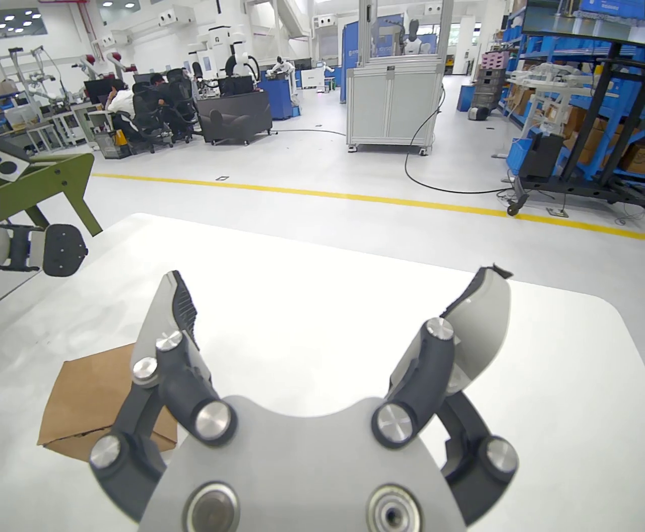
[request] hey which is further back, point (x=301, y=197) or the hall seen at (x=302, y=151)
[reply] the hall seen at (x=302, y=151)
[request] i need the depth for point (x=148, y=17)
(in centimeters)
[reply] 503.3 cm
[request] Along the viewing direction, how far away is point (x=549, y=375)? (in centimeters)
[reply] 24.7 cm
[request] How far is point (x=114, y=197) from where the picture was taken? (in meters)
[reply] 2.749 m
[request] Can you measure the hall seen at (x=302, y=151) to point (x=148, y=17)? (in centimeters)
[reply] 569.1 cm
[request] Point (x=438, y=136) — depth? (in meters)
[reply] 3.272 m
